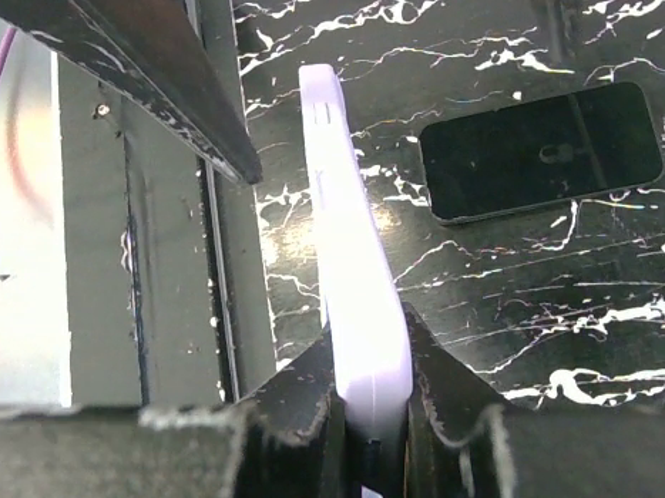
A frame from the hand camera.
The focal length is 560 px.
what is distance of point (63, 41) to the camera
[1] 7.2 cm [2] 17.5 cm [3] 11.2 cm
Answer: [3]
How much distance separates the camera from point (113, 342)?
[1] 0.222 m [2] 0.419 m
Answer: [2]
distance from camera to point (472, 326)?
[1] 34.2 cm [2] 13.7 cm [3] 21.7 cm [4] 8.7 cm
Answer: [1]
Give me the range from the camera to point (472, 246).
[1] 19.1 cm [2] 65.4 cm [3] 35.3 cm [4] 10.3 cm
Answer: [3]
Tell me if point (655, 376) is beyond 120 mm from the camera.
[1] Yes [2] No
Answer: [1]
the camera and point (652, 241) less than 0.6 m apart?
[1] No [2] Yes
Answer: [2]
